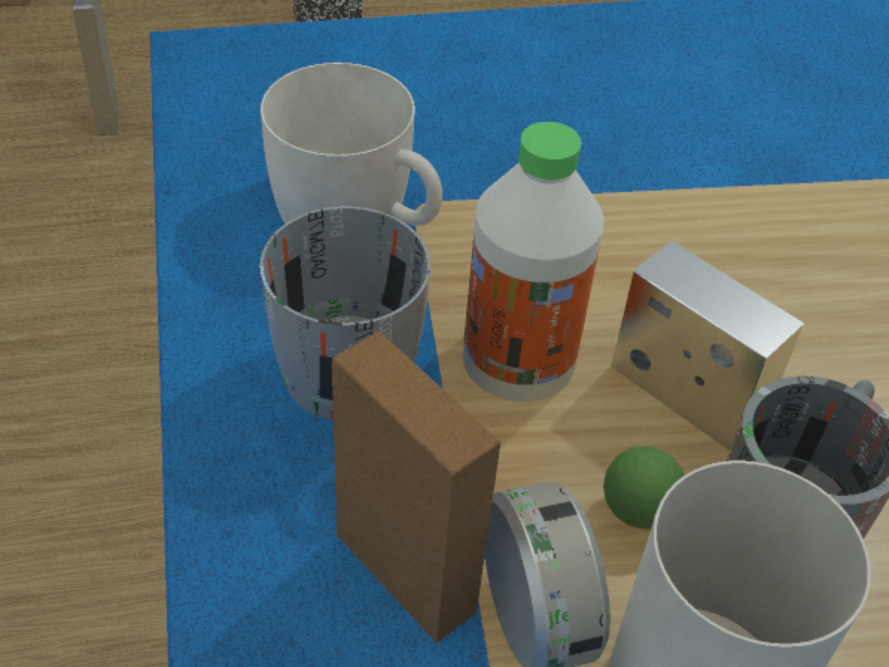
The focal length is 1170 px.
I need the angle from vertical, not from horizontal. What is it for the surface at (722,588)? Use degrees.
0 deg
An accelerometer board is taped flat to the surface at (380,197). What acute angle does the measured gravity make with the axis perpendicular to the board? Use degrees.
86 deg
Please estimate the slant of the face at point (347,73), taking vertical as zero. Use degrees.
0 deg
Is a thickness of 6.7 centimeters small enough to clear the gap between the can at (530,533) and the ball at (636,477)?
No
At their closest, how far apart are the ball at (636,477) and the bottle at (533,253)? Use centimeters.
6.6 centimeters
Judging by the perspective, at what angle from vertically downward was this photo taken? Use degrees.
43 deg
